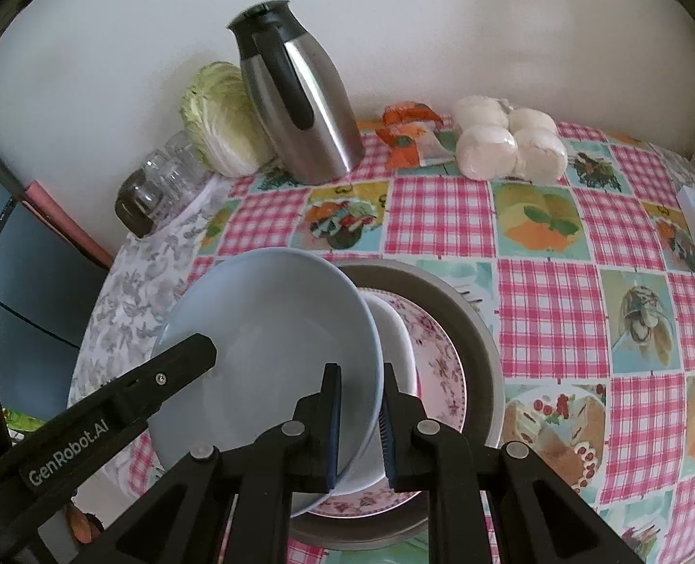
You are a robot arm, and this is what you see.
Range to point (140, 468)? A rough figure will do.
Somewhere near 0.26 m.
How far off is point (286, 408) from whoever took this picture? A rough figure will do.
0.12 m.
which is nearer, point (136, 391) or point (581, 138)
It looks like point (136, 391) is nearer.
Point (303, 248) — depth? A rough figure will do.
0.35 m, roughly.
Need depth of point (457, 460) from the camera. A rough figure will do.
Looks like 0.06 m.
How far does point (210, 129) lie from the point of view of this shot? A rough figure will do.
About 0.36 m.
